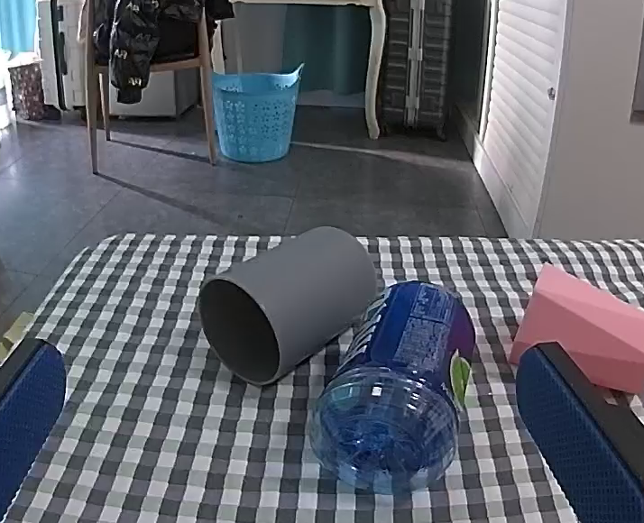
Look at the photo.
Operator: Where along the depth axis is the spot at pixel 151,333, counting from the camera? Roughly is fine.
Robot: 367 millimetres
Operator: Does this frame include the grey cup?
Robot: yes
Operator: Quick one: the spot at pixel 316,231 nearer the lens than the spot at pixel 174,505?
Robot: no
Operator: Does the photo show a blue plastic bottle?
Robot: yes
